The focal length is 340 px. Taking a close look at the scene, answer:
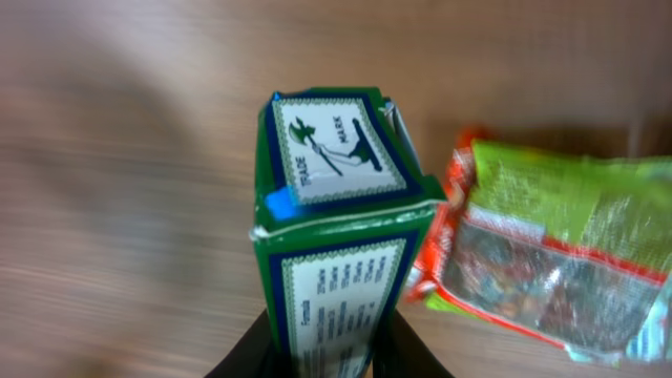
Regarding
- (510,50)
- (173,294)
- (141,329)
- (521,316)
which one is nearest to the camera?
(510,50)

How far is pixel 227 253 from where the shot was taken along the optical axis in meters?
0.31

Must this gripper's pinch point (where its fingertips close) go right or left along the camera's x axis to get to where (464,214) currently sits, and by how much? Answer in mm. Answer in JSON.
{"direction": "right", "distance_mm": 98}

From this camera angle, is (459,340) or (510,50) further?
(459,340)

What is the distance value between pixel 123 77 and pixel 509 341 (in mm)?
395

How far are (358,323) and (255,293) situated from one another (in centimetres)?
27.4

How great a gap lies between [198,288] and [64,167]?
159mm

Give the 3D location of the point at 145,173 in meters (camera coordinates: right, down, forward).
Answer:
(-0.159, -0.012, 0.288)

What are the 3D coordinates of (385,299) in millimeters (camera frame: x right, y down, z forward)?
(10, 21, 65)

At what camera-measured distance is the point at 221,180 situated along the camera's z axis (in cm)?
28.2

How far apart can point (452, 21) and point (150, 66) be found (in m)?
0.22

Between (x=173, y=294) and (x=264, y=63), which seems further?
(x=173, y=294)

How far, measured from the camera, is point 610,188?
20.3 centimetres

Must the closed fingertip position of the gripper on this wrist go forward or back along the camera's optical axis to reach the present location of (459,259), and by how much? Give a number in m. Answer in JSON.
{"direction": "forward", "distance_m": 0.166}

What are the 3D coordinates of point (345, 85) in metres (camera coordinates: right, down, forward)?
(0.010, -0.074, 0.244)

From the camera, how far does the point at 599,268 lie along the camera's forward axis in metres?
0.22

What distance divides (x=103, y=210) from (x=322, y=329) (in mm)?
319

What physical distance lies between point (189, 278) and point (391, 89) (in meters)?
0.25

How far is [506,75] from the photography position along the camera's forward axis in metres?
0.23

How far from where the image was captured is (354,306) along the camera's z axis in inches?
2.46

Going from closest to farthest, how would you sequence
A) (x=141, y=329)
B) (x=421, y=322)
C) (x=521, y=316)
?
(x=521, y=316) → (x=421, y=322) → (x=141, y=329)

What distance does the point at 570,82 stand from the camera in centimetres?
22.6

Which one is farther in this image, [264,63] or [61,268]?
[61,268]

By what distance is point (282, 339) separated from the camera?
0.213 feet

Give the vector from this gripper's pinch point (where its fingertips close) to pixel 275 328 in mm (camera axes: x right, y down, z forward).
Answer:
(-10, -9, -32)

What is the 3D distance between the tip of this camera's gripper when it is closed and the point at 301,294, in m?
0.04

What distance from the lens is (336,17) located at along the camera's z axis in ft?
0.75
